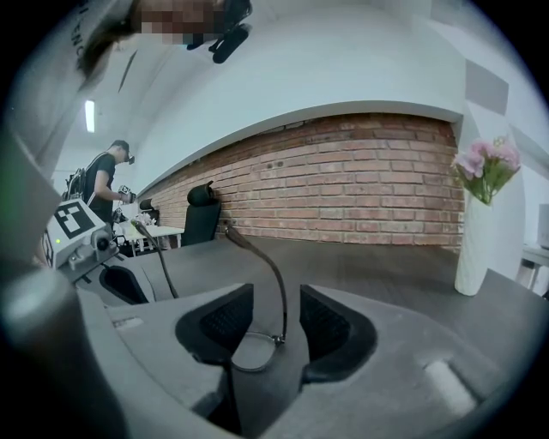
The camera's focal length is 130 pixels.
Input: How far away does the spot at pixel (x=179, y=143) sit from the point where this was shot? In centimeters, please. Answer in a sentence.
Output: From the viewpoint of this photo, the spot at pixel (x=179, y=143) is 107.1 cm away.
Input: Find the brick wall. Give the pixel, then the depth in centimeters. Not visible? Then just say 'missing'.
Output: (x=360, y=189), 57.4 cm
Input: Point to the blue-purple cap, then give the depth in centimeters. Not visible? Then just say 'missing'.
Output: missing
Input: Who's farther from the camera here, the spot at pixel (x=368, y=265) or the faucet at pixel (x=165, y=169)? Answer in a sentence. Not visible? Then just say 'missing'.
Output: missing
Input: Measure the spot at pixel (x=355, y=142) to the spot at pixel (x=172, y=185), straight line. In centimeters, please. Answer in a sentence.
Output: Measured point to point, the spot at pixel (x=355, y=142) and the spot at pixel (x=172, y=185) are 194.5 cm apart.
